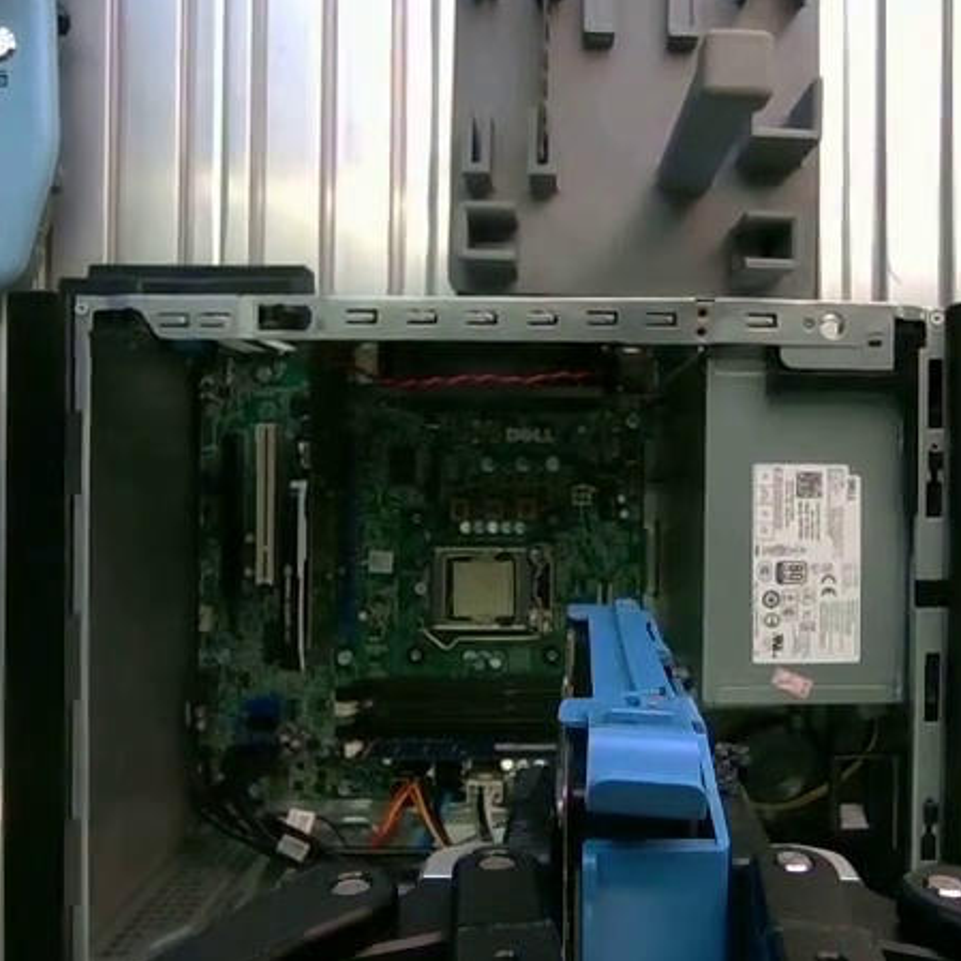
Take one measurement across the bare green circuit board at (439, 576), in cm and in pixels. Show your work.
Actual size ~ 24.3 cm
Endpoints: (199, 574), (644, 579)
Apparent size = sqrt((644 - 199)**2 + (579 - 574)**2) = 445 px
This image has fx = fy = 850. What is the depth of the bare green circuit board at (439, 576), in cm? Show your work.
Depth = focal length * actual size / apparent size = 850 * 24.3 / 445 = 46.4 cm
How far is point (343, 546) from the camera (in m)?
0.44
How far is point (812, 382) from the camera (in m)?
0.33
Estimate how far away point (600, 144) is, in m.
0.47
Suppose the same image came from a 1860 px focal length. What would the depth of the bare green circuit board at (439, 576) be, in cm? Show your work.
Depth = focal length * actual size / apparent size = 1860 * 24.3 / 445 = 101.6 cm
